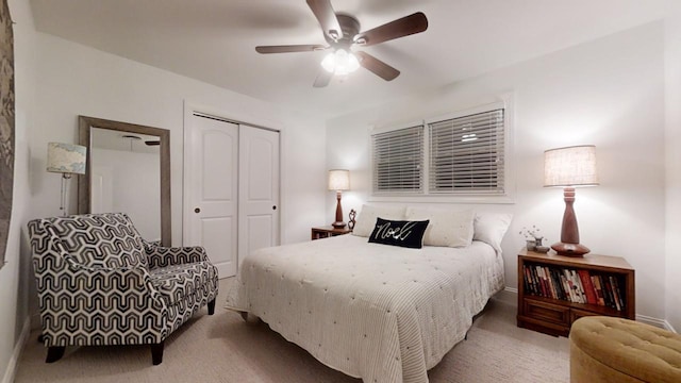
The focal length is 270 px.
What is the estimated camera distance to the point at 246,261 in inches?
87.6

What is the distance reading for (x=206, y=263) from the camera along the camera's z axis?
2.40 metres

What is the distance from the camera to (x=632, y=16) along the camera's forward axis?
2047mm

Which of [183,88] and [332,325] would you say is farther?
[183,88]

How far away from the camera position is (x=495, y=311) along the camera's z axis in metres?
2.56

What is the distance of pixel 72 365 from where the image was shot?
5.68 feet

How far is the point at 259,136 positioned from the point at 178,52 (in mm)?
1453

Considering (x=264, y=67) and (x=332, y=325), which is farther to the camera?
(x=264, y=67)

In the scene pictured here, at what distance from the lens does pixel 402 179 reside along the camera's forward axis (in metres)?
3.70

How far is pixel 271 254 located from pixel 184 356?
87 cm

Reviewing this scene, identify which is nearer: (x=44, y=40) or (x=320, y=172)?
(x=44, y=40)

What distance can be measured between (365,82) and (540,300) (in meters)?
2.76

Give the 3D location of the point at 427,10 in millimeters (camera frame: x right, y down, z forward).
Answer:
(637, -1332, 1966)

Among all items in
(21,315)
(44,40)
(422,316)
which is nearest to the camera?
(422,316)

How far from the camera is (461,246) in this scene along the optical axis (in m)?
2.39

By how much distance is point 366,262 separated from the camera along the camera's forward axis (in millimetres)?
1890

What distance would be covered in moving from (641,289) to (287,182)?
3.93 m

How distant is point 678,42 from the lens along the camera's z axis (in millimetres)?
1894

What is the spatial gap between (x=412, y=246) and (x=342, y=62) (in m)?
1.66

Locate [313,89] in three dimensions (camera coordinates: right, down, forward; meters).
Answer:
(-0.35, -1.31, 3.44)

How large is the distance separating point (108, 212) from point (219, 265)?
1.35 metres

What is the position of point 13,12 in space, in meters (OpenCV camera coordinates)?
(-1.92, -1.05, 1.57)

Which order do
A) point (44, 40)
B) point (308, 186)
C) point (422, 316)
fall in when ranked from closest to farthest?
point (422, 316), point (44, 40), point (308, 186)
